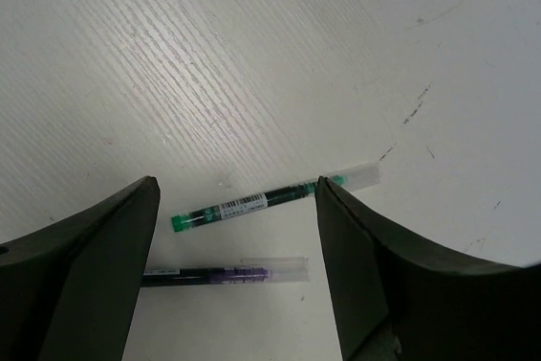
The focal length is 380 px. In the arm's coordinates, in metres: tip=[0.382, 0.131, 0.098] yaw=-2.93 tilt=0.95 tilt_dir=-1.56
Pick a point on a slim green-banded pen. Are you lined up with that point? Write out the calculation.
Slim green-banded pen: pixel (359, 177)
Where the gripper would land if it went straight down: (205, 176)
Error right in the picture ≈ 0.107 m
Error up in the picture ≈ -0.002 m
Picture right, in the arm's axes = (cos(yaw), sin(yaw)) = (cos(-2.93), sin(-2.93)) = (-0.978, -0.210)
Picture up, in the arm's axes = (-sin(yaw), cos(yaw)) = (0.210, -0.978)
Move = error right × picture right + error up × picture up = 0.107 × (-0.978, -0.210) + (-0.002) × (0.210, -0.978) = (-0.105, -0.021) m
New position = tip + move = (0.382, 0.131) + (-0.105, -0.021) = (0.277, 0.110) m
Distance to move = √((-0.105)² + (-0.021)²) = 0.107 m
Lined up (within 0.02 m)? 0.107 ≥ 0.02, so no
